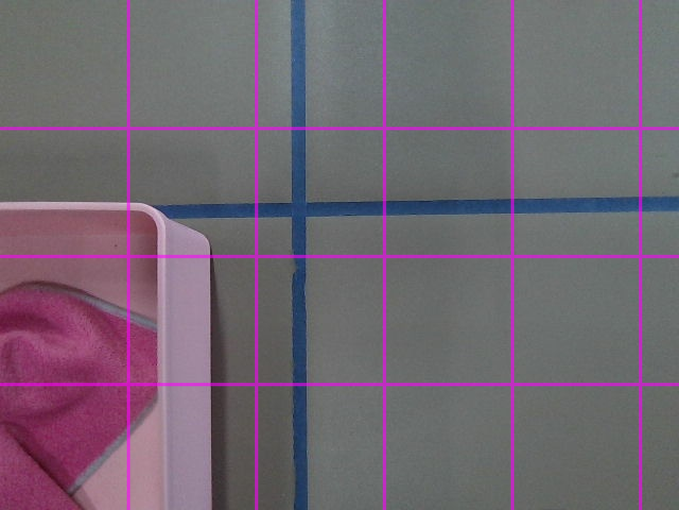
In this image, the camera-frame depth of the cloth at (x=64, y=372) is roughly 13.1 in.
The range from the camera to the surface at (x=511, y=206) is 13.7 in.
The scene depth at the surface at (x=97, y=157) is 14.1 in.
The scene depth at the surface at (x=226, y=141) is 14.0 in.
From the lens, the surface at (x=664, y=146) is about 13.5 in away.
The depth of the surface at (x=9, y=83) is 14.3 in.
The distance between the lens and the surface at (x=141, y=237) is 14.0 in.
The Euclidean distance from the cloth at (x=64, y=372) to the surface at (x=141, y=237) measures 4.1 in.
